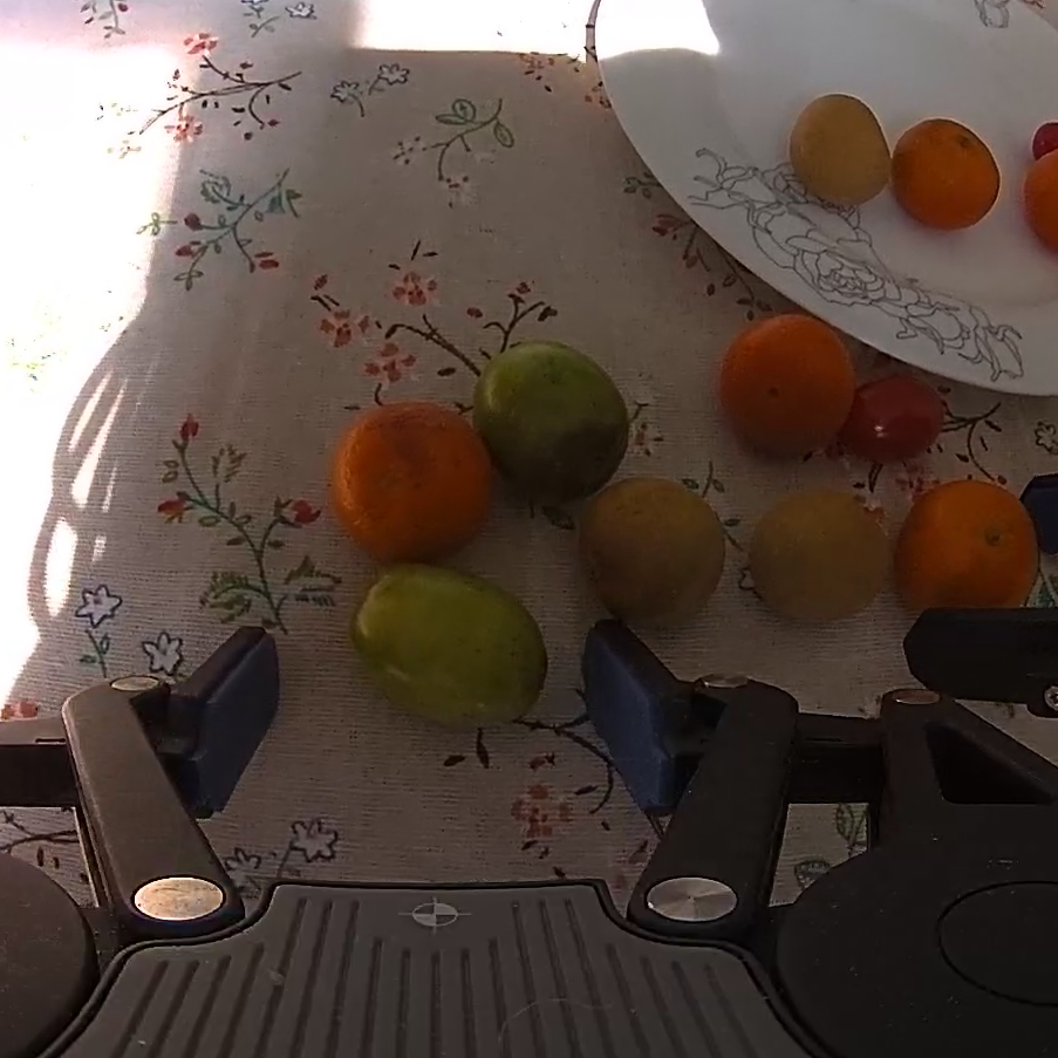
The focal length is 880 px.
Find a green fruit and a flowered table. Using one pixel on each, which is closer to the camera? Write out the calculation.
Green fruit: pixel (449, 644), depth: about 14.8 cm
Flowered table: pixel (203, 94), depth: about 24.0 cm
Comparison: 14.8 < 24.0
Closer to the camera: green fruit
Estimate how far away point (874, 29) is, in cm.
25.2
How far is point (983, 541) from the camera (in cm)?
15.1
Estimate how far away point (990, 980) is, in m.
0.043
